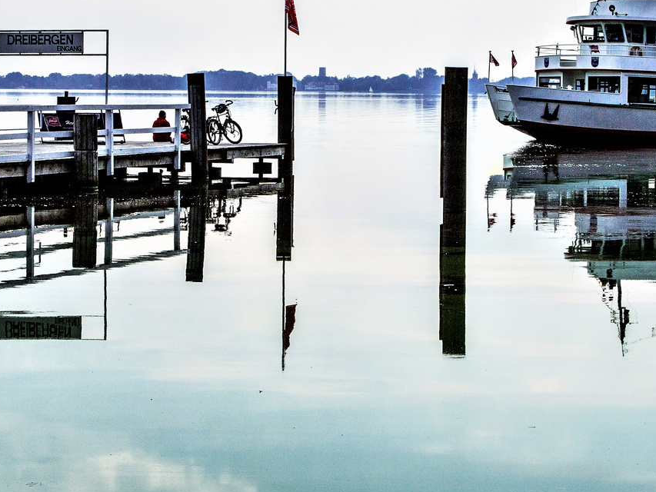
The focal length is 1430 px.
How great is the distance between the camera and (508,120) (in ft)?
163

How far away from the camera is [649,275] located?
16.2 meters

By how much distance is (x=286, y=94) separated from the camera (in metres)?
34.4

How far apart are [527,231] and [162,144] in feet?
35.7

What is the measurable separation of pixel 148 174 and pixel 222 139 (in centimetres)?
774

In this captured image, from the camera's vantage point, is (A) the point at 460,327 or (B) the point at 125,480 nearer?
(B) the point at 125,480

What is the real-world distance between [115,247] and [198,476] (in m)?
10.8

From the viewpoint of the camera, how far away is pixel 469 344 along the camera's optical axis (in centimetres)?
1174

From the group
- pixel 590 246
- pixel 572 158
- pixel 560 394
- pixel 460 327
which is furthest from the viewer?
pixel 572 158

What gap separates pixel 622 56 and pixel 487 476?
40.6m

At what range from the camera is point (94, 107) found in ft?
82.2

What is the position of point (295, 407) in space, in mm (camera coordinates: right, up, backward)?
(-208, -1052, -9322)

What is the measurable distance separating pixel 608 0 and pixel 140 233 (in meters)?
30.5

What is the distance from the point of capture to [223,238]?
65.3 feet

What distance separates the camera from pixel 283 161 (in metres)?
32.0

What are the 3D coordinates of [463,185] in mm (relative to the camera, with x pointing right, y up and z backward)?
(2103, 937, -22183)

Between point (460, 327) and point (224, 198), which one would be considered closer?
point (460, 327)

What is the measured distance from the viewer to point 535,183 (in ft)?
107

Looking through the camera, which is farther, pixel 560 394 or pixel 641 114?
pixel 641 114

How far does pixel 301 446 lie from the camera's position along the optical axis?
8.31m

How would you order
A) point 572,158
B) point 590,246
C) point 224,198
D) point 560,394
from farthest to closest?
point 572,158, point 224,198, point 590,246, point 560,394

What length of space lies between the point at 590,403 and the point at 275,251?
30.7 feet

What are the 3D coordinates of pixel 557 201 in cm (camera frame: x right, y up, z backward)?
(437, 86, -2718)
